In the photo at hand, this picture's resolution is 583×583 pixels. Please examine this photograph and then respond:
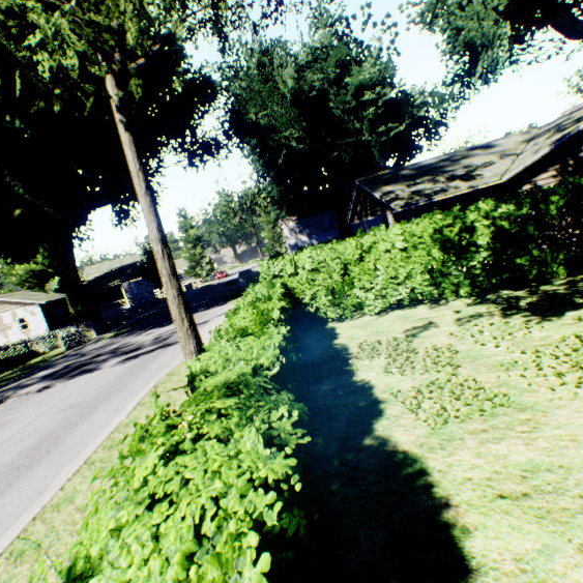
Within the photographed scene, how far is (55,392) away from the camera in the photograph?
13.5 meters

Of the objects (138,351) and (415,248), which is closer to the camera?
(415,248)

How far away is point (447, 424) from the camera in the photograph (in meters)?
5.37

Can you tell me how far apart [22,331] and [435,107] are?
54041mm

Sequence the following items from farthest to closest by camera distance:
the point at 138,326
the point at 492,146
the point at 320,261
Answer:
the point at 138,326 → the point at 492,146 → the point at 320,261

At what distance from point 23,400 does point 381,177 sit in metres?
20.6

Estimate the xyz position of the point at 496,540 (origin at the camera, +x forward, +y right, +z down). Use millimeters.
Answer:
(3398, 2083, 2537)

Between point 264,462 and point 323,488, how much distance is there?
319 cm

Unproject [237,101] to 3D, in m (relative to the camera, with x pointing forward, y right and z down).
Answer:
(39.11, -6.35, -22.03)

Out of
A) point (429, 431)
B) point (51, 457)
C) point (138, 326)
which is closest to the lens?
point (429, 431)

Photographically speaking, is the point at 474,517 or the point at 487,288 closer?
the point at 474,517

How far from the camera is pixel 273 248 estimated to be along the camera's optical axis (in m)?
78.5

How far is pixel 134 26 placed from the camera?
1037cm

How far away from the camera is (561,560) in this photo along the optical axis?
3084mm

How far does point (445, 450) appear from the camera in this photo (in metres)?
4.80

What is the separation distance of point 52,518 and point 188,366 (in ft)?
13.0

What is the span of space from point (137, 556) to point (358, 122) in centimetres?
4424

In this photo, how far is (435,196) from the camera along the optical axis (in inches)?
572

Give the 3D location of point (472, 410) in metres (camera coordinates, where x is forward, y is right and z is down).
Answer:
(5.55, 2.98, 1.98)

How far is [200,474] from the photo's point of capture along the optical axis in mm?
1836

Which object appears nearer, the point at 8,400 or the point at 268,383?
the point at 268,383

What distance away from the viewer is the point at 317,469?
16.6ft

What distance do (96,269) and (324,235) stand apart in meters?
47.5
